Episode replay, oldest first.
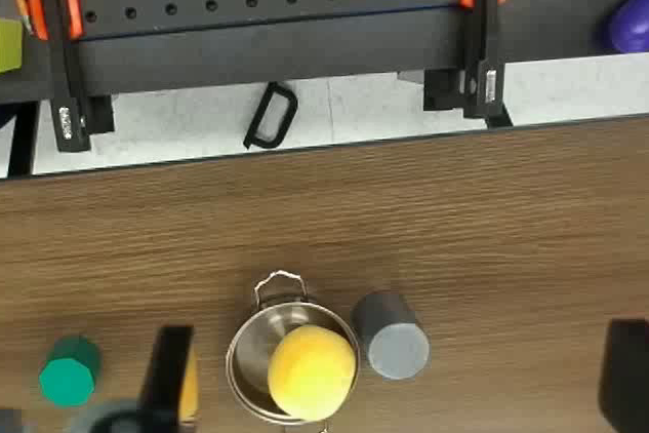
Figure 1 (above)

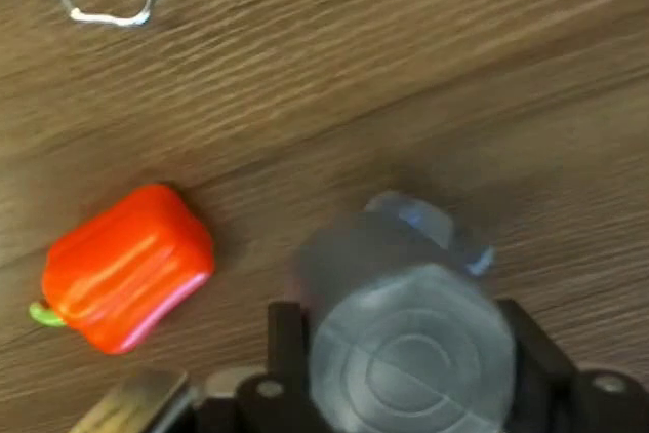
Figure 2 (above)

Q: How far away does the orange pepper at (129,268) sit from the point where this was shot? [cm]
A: 25.5 cm
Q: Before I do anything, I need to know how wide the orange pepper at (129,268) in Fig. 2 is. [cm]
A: 6.1 cm
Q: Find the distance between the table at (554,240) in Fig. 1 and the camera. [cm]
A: 58.4 cm
